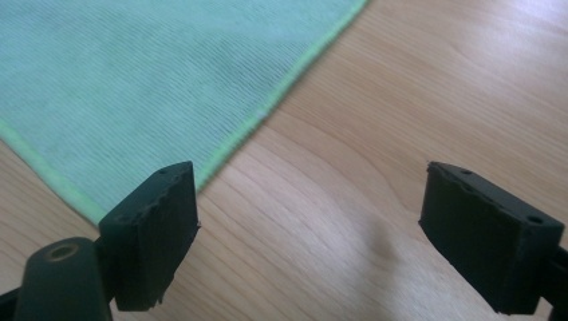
### Is the point at <81, 91> nearer the camera than the point at <94, 218> is?
no

### Which of these is closer to the viewer: the point at <117, 266> or the point at <414, 82>?
the point at <117, 266>

### For this image, determine the depth of the point at <328, 46>. Answer in cm. A rough figure will do.
17cm

### Give the depth of the point at <314, 99> relative to the camera. Answer in cm. A rough figure will do.
16cm

### how far away is the point at <286, 39> from the camera in this shot
Answer in cm. A rough figure will do.
18cm

### How far apart, point to point, are the point at <414, 82> and the point at <94, 218> in cm? A rough figure will do.
17cm

### Not the pixel distance, the real one: how far is the point at <314, 99> from the point at <328, 46> in cm? A rough figure will do.
4cm

